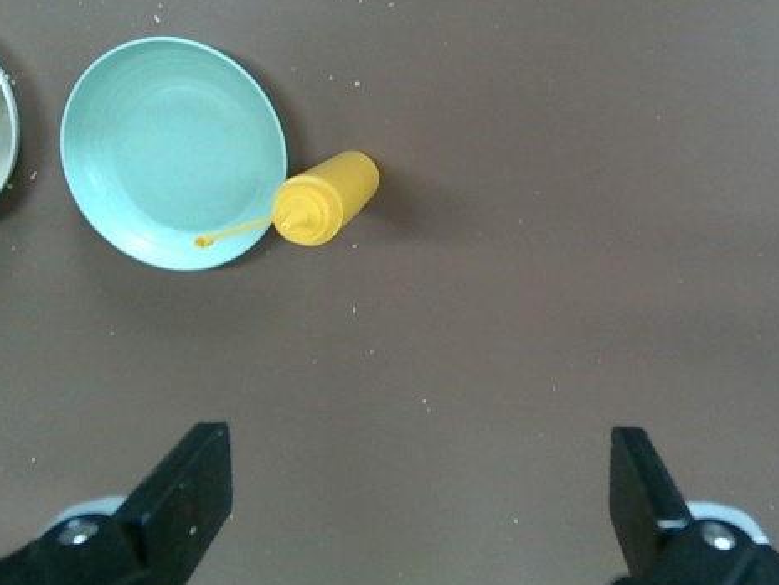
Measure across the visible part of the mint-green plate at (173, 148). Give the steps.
Actual size ≈ 19.6 cm
Edges: (131, 255), (211, 49)
Apparent size = √((211 - 131)² + (255 - 49)²) = 221 px
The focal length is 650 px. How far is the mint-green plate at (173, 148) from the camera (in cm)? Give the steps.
Depth = focal length · actual size / apparent size = 650 · 19.6 / 221 = 57.6 cm
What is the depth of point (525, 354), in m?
0.588
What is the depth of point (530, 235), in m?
0.564
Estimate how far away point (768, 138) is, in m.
0.535
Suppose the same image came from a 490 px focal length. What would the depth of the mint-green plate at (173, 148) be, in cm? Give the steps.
Depth = focal length · actual size / apparent size = 490 · 19.6 / 221 = 43.5 cm
